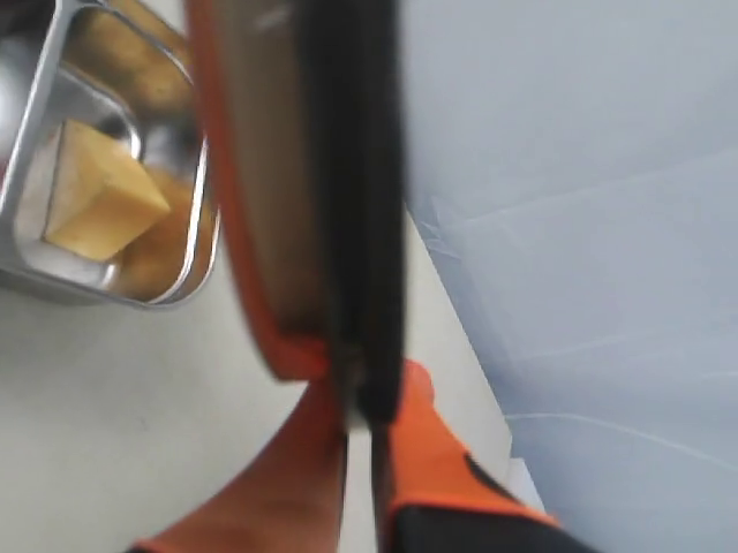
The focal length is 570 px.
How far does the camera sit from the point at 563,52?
1.827 ft

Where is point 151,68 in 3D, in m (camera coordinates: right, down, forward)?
(-0.116, -0.112, 0.305)

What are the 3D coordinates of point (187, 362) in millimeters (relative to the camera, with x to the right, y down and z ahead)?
(-104, 51, 331)

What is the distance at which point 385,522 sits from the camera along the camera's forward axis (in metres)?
0.067

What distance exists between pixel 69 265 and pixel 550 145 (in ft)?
1.617

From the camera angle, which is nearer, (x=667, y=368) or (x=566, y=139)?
(x=566, y=139)

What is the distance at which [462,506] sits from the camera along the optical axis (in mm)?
69

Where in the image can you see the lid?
(347,173)

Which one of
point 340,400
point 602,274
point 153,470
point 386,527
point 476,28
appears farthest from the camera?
point 602,274

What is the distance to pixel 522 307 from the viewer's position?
720mm

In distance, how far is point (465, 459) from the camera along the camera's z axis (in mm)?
82

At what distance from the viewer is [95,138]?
0.290 meters

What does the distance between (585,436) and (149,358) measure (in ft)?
2.177

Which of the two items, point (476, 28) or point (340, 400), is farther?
point (476, 28)

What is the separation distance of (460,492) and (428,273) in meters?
0.594

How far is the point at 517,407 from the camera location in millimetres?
807

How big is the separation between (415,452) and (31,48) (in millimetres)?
257

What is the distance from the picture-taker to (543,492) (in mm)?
875
